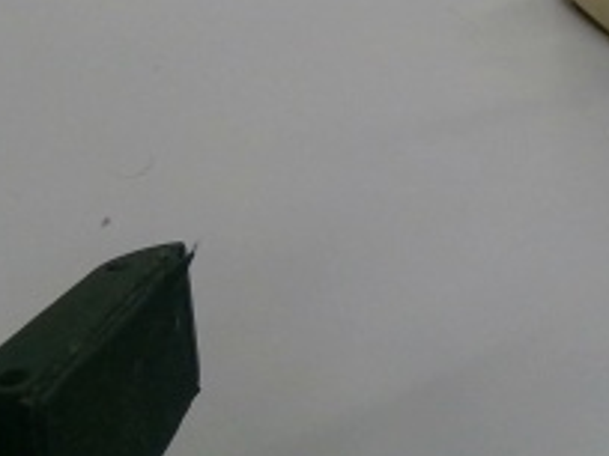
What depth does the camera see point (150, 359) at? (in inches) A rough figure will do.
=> 3 in
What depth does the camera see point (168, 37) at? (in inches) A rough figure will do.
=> 12 in
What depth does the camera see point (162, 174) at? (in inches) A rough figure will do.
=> 9 in
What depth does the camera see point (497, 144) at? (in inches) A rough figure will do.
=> 10 in
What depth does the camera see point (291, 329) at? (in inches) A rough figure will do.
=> 7 in
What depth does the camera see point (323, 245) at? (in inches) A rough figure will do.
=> 8 in
